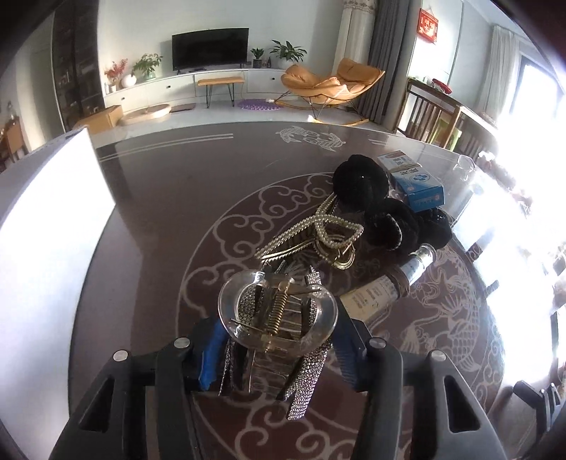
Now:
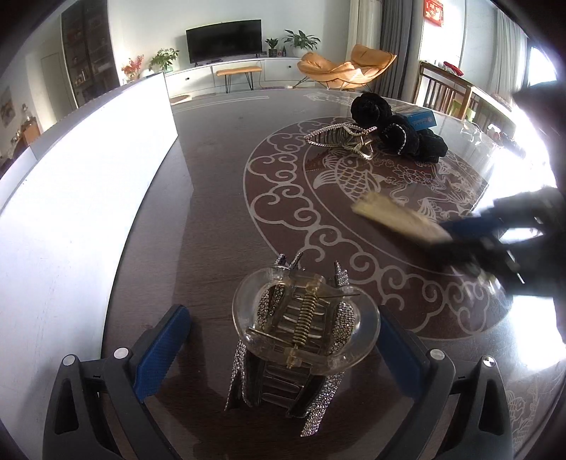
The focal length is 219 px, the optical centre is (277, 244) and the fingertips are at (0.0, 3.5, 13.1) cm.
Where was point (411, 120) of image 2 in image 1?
[413, 199]
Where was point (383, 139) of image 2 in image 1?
[370, 227]
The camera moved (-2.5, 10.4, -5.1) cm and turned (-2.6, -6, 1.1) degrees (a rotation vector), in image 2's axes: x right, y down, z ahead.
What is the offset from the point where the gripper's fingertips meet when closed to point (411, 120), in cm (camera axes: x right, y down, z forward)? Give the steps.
In image 1: (413, 199)
Lens distortion: too large to triangulate
Estimated depth ≈ 19.5 cm
Right of the camera ≈ 16.2 cm
Down from the camera ≈ -15.1 cm
Offset = (right, down, depth) - fingertips = (16.2, -15.1, 19.5) - (0.0, 3.5, 13.1) = (16.2, -18.6, 6.4) cm
Between the fingers? no
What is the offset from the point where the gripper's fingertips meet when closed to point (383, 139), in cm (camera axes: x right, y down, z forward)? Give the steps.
In image 1: (370, 227)
Lens distortion: too large to triangulate
Estimated depth ≈ 20.5 cm
Right of the camera ≈ 12.0 cm
Down from the camera ≈ -11.9 cm
Offset = (right, down, depth) - fingertips = (12.0, -11.9, 20.5) - (0.0, 3.5, 13.1) = (12.0, -15.4, 7.4) cm
Between the fingers? no
